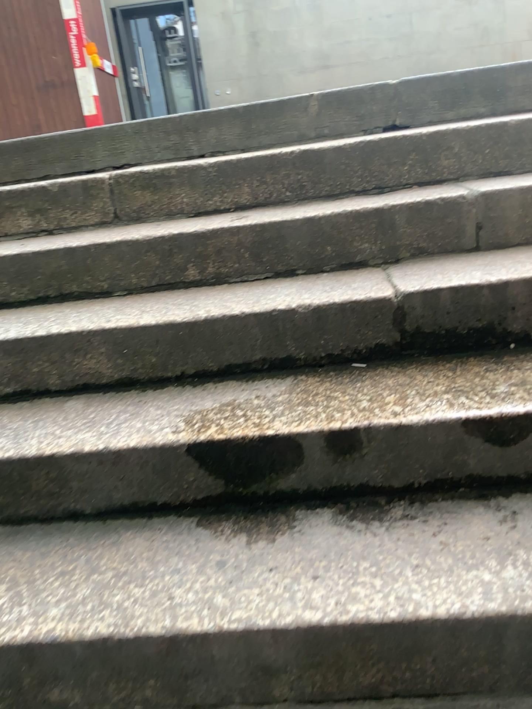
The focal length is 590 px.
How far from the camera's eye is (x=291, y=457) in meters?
1.23

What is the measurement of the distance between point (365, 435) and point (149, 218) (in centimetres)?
116

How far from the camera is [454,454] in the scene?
1.19 meters

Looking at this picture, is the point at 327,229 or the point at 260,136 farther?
the point at 260,136

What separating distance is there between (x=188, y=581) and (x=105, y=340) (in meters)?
0.69

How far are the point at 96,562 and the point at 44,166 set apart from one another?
165 centimetres

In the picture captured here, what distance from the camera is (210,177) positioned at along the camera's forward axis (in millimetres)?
1952

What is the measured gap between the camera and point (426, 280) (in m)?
1.47

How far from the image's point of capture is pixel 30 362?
1560mm

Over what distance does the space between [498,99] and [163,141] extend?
47.6 inches

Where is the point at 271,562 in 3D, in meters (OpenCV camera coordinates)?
(0.01, 0.40, 1.08)

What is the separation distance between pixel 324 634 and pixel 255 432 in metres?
0.41

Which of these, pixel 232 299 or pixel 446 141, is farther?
pixel 446 141

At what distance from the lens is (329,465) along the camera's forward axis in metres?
1.23

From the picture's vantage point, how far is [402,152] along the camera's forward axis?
1886mm

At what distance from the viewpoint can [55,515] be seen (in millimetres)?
1323

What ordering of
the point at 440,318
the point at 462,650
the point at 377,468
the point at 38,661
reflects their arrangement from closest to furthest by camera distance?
the point at 462,650
the point at 38,661
the point at 377,468
the point at 440,318

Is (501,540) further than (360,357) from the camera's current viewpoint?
No

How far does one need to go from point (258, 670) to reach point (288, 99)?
73.7 inches

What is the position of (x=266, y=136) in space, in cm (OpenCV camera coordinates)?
(0, -78, 217)

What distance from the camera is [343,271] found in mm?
1656

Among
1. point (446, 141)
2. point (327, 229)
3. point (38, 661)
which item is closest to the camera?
point (38, 661)

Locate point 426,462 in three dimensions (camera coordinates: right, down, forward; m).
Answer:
(0.33, 0.24, 1.20)
